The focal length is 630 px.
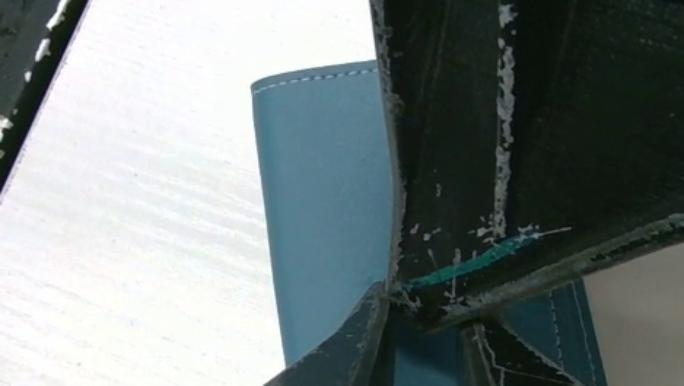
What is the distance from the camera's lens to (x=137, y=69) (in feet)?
0.63

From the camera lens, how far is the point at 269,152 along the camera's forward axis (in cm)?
16.5

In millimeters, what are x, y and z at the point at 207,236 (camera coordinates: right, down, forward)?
(-36, 12, 180)

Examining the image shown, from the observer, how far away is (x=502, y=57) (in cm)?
8.0

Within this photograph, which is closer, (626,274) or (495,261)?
(495,261)

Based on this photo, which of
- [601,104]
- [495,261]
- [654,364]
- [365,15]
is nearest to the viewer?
[601,104]

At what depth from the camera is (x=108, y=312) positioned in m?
0.18

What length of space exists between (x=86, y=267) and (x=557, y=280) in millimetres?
138

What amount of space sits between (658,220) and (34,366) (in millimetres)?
168

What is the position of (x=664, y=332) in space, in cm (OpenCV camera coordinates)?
(8.7, 3.8, 15.8)

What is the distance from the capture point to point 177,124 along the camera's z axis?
0.615 ft

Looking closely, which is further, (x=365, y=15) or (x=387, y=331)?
(x=365, y=15)

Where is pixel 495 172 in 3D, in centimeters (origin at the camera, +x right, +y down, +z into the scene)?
(2.4, -0.3, 9.6)

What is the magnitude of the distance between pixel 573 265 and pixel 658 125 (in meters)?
0.02

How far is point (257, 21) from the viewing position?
190 millimetres

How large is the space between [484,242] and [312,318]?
0.07 m

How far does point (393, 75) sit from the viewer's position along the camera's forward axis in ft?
0.33

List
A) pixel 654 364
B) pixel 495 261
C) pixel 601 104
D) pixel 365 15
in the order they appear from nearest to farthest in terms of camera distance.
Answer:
pixel 601 104, pixel 495 261, pixel 654 364, pixel 365 15

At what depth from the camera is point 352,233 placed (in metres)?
0.16

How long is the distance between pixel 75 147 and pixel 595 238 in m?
0.15

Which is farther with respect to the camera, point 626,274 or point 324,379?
point 626,274

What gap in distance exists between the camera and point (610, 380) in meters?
0.16

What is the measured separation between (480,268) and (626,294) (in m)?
0.08
